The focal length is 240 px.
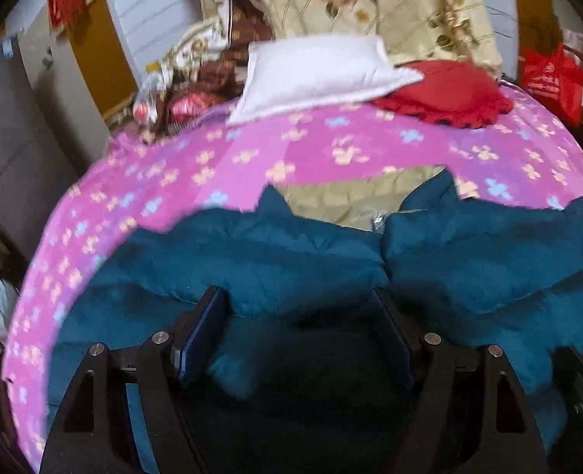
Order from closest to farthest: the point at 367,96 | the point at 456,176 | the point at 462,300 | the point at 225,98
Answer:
the point at 462,300 → the point at 456,176 → the point at 367,96 → the point at 225,98

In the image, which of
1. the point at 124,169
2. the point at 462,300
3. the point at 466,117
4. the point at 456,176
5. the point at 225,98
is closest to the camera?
the point at 462,300

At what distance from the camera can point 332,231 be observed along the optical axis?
14.0cm

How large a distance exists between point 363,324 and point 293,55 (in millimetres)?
633

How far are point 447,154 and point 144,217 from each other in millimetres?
462

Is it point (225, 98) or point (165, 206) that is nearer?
point (165, 206)

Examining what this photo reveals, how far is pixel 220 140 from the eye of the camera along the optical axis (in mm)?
436

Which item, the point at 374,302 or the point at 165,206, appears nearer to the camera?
the point at 374,302

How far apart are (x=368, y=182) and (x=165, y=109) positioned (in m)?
0.70

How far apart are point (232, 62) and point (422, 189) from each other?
2.279 feet

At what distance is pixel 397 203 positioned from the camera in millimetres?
197

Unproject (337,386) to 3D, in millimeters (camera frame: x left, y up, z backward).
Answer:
(-18, -58, -78)

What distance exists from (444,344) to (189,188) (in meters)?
0.37

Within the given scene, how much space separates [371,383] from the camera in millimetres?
76

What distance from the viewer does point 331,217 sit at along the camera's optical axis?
0.691ft

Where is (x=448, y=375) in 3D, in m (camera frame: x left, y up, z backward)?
(-0.045, -0.040, -0.048)

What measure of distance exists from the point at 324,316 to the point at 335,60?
554mm

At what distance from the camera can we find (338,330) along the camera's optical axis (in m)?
0.10

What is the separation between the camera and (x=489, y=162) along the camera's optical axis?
9.62 inches

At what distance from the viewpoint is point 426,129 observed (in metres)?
0.32

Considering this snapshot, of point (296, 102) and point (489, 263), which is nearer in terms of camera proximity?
point (489, 263)

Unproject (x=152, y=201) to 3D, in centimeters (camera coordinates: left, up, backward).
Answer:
(23.3, 5.9, -34.8)

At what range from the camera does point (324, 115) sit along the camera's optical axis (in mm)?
408
